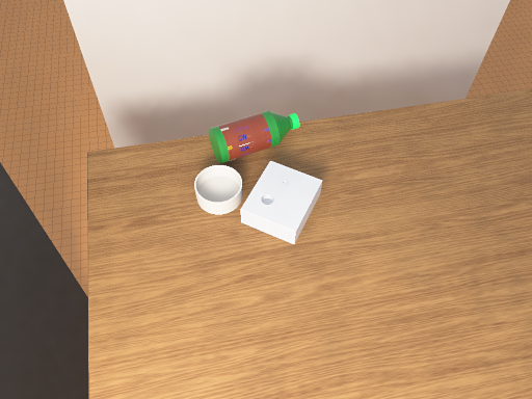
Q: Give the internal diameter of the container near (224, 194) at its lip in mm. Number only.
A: 80
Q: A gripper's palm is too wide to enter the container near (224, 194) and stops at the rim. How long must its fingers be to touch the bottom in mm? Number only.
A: 28
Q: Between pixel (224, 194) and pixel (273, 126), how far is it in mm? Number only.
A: 160
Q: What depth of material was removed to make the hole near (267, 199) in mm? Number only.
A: 11
